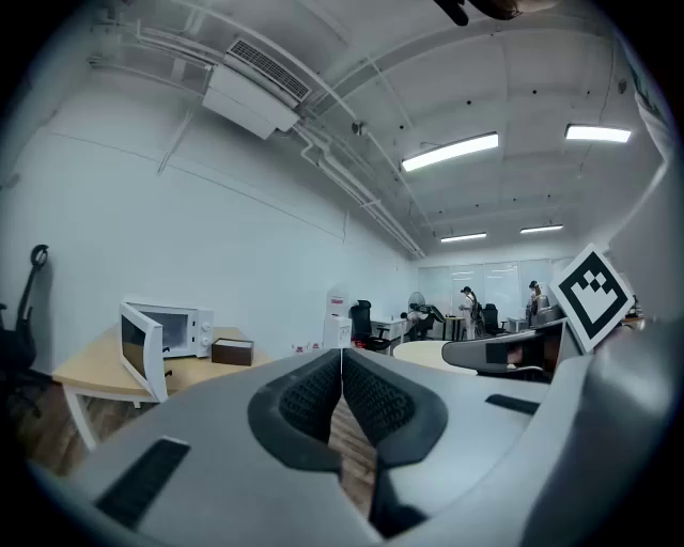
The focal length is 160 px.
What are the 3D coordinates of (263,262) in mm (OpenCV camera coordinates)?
(-921, -104, 1798)

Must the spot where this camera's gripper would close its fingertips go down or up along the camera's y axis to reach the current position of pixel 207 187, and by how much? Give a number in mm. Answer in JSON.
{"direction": "up", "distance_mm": 938}

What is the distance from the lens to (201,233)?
50.58 inches

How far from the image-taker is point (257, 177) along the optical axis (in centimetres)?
175.4

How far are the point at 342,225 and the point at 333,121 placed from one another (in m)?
1.828

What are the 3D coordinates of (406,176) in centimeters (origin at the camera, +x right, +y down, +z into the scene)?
(151.8, -221.2, 333.5)

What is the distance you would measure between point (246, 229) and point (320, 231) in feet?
3.816

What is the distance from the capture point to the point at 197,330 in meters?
0.637

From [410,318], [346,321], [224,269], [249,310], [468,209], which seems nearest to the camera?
[224,269]

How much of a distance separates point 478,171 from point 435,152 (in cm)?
218.9

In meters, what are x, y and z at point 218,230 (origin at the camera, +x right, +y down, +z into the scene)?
(-1.273, -0.424, 1.416)

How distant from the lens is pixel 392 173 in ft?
11.174

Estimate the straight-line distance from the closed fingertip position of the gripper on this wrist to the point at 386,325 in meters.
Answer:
3.166

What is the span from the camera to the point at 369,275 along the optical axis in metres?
3.604

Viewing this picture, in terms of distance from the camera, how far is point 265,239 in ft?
6.024

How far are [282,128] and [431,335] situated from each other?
663.2 centimetres

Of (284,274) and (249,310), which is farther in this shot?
(284,274)

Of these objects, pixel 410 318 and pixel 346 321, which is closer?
pixel 346 321

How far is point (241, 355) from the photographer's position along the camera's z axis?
706 millimetres

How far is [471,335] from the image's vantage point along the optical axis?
3.419 meters

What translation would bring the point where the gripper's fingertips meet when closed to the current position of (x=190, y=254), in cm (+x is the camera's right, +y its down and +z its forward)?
(-143.7, -20.8, 109.5)

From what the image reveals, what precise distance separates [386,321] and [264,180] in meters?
3.194

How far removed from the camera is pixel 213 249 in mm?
1374

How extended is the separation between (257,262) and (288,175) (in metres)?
1.369

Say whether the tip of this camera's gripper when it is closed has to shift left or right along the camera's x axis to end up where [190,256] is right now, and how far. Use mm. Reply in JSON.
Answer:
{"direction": "left", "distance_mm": 1434}

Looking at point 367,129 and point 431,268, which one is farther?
point 431,268

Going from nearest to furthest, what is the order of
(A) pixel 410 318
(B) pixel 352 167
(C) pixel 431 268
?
(B) pixel 352 167
(A) pixel 410 318
(C) pixel 431 268
